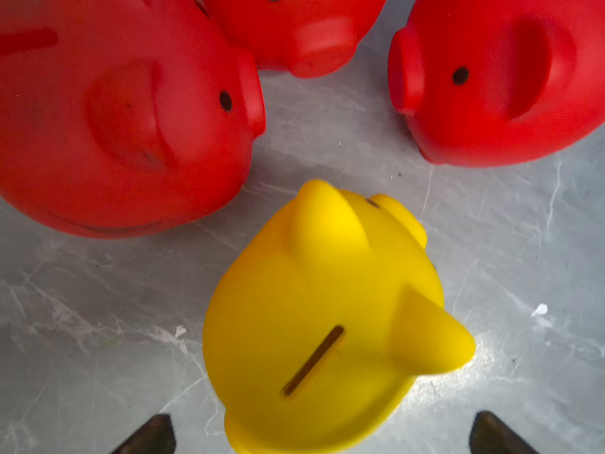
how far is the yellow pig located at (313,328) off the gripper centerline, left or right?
Seen from the wrist camera, the yellow pig located at (313,328) is offset from the fingertips by 0.004 meters to the left.
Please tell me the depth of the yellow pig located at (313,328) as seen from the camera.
The scene depth at the yellow pig located at (313,328) is 0.107 meters.
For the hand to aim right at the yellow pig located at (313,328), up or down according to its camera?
From the wrist cam's viewpoint, getting the tool on the yellow pig located at (313,328) means going up.
